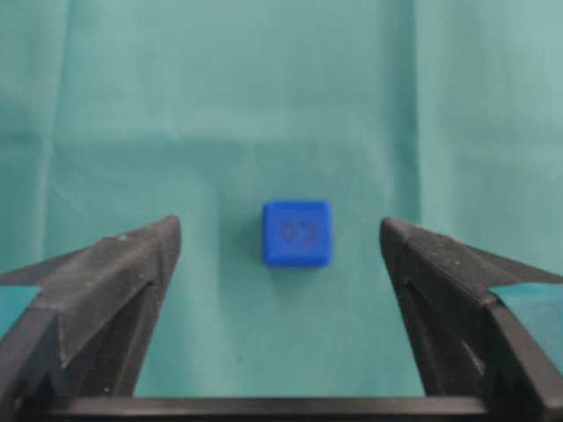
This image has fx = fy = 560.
> Give me the range from the camera to the surface at (84, 108). Use centimeters.
37.8 cm.
> Give me the range from the camera to the surface at (209, 310). Use centimeters.
35.8 cm.
> Seen from the camera, which is farther off, the surface at (550, 289) or the surface at (290, 160)?
The surface at (290, 160).
> Measure the surface at (84, 108) to the surface at (49, 236), straight line. Use centimeters.
8.9 cm.
> What's the distance to the surface at (135, 159) from the camera position? Use centimeters.
37.4 cm.
> Work out how far the surface at (49, 236) is from the camera's viewpoint. Use centimeters.
36.3 cm.
